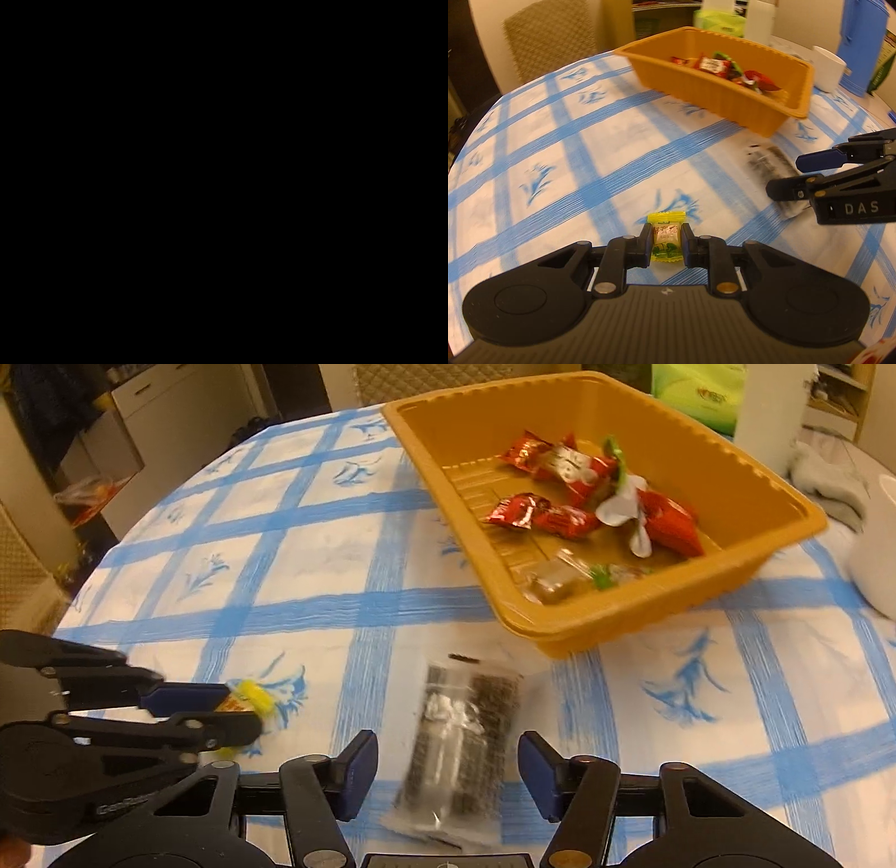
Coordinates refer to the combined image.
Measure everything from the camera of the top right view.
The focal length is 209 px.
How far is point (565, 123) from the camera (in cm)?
27.1
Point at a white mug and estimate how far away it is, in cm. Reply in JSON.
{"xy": [829, 67], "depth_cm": 28.6}
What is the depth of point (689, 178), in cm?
21.0
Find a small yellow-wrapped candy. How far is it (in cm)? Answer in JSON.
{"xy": [666, 240], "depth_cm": 14.1}
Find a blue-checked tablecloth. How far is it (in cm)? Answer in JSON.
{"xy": [605, 157], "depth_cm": 23.0}
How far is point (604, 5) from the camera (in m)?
0.86
